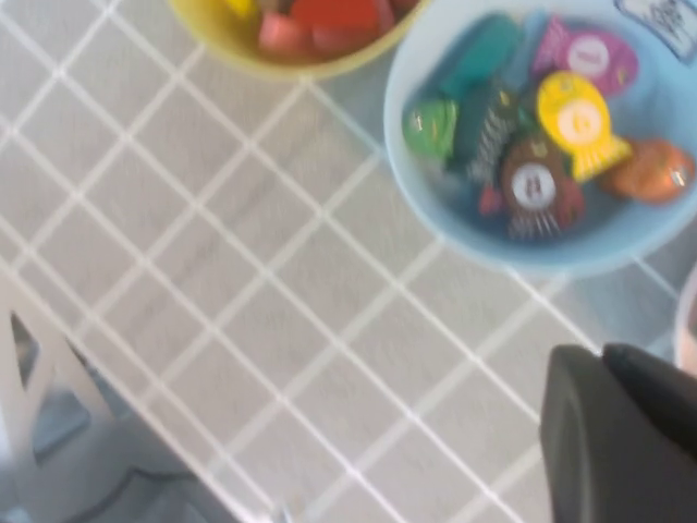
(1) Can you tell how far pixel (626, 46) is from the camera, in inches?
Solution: 10.1 in
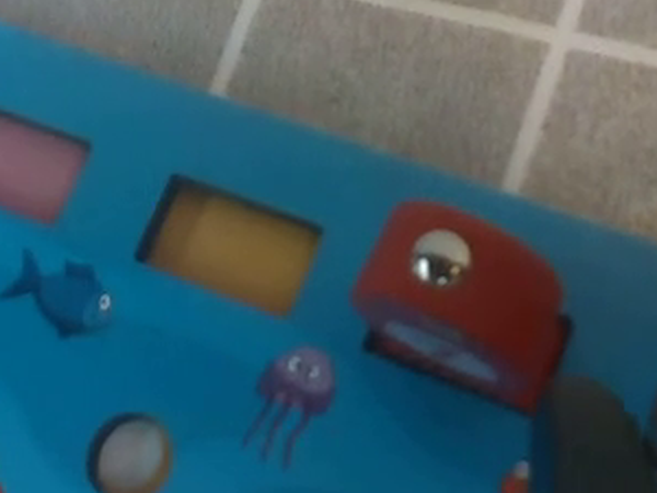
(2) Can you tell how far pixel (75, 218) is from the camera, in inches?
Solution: 7.5 in
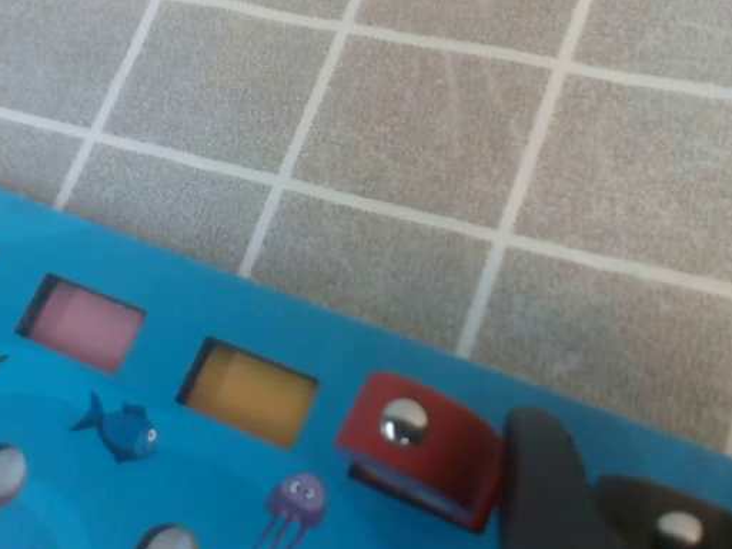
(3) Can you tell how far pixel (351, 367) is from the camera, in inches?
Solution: 6.2 in
